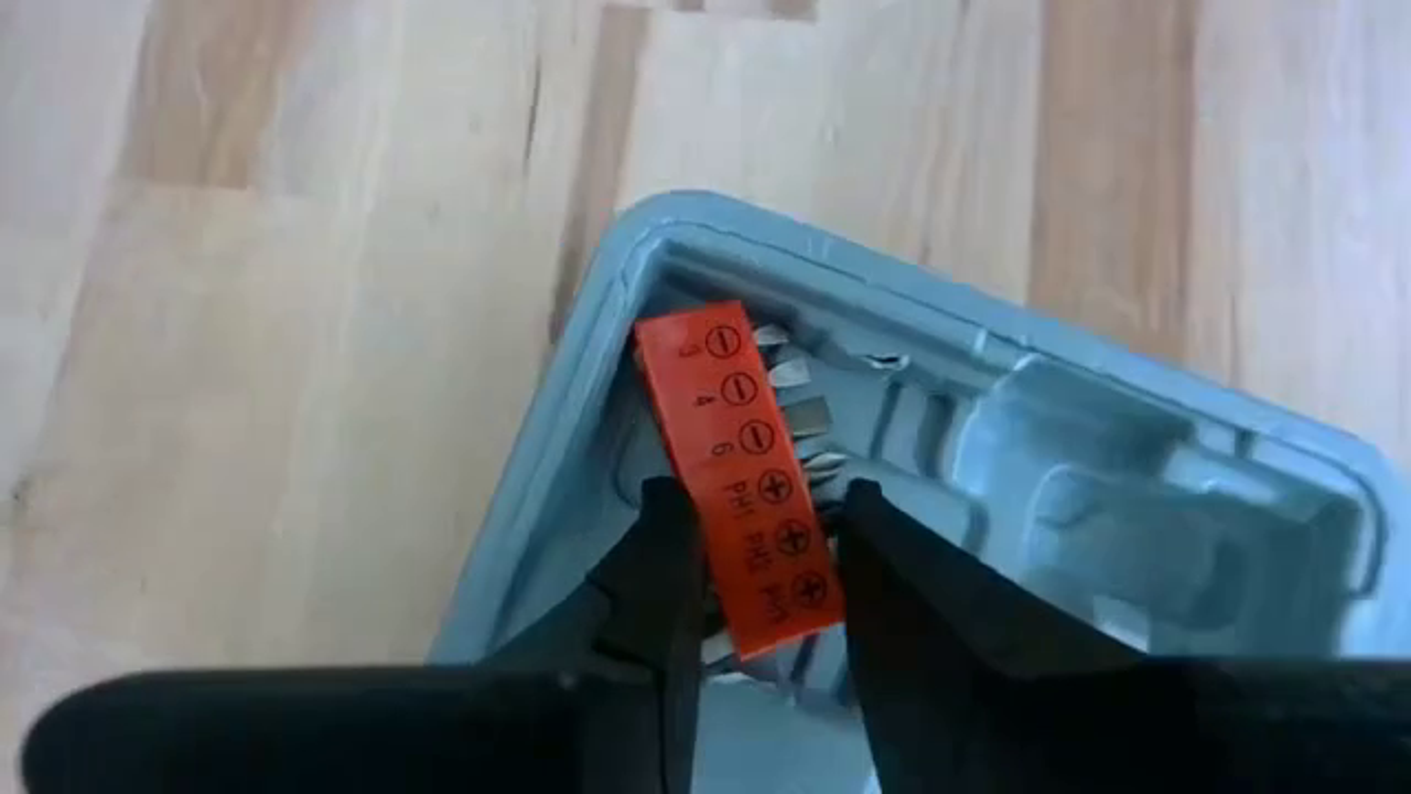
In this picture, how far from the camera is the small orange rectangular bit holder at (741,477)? 9.9 centimeters
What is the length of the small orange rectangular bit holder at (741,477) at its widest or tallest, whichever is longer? 4.8 centimeters
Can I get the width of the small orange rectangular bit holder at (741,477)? 1.6 centimeters
